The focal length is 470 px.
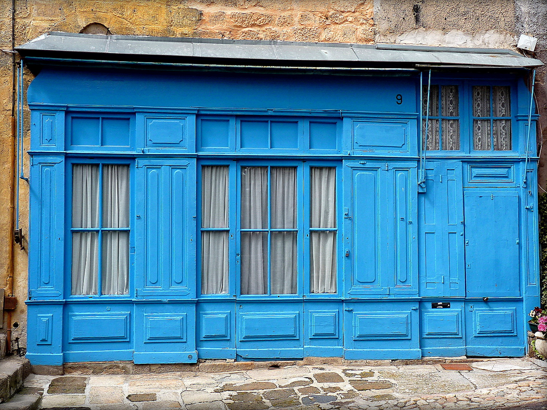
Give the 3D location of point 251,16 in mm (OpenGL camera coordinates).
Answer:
(-304, 2565, -6370)

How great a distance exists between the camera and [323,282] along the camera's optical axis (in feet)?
20.3

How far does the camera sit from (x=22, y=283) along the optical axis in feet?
19.4

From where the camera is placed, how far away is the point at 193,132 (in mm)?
5926

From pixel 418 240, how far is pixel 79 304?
4.41m

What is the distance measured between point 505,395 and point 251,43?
17.1 ft

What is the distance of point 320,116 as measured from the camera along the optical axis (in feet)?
20.1

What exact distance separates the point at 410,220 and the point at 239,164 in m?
2.36

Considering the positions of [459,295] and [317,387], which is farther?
[459,295]

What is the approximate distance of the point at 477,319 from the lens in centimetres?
624

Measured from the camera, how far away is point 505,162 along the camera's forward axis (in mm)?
6354

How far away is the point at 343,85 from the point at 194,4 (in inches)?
89.7

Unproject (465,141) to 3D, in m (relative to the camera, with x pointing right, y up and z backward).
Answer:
(2.59, 0.86, -6.35)

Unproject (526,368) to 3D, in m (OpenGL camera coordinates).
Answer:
(3.15, -2.03, -5.87)

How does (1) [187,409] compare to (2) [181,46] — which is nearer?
(1) [187,409]

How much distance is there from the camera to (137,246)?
585 centimetres

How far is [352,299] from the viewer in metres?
6.07

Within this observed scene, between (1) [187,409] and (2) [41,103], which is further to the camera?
(2) [41,103]

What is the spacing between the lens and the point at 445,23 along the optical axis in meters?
6.59

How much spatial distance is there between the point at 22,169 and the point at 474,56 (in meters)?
6.04

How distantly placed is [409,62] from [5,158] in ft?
17.3
